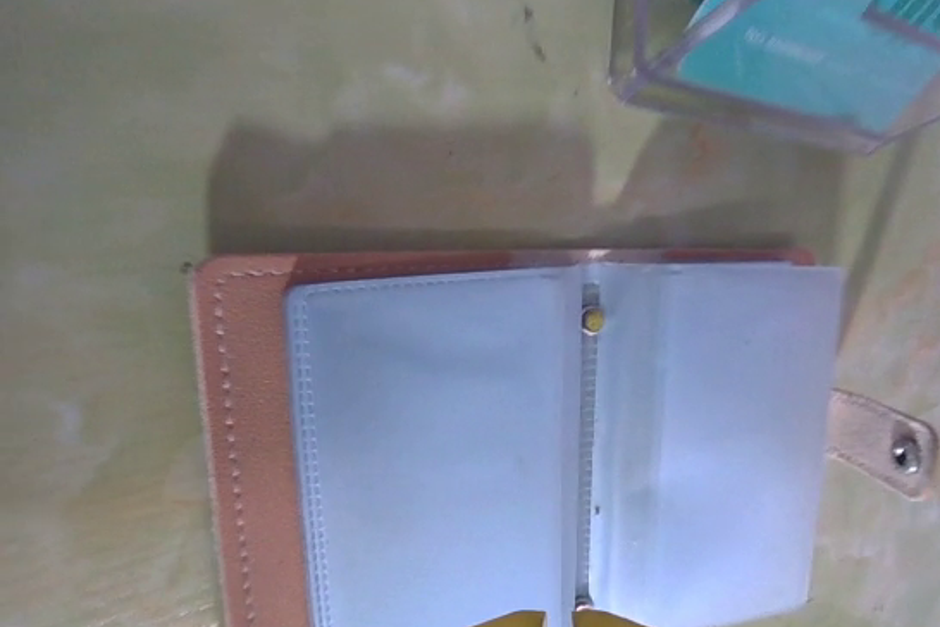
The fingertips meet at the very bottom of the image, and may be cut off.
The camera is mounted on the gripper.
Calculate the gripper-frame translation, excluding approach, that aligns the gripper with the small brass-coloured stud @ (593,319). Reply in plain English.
7 mm right and 16 mm up in the gripper's own frame.
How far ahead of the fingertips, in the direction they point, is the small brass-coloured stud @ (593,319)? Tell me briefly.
Approximately 64 mm.
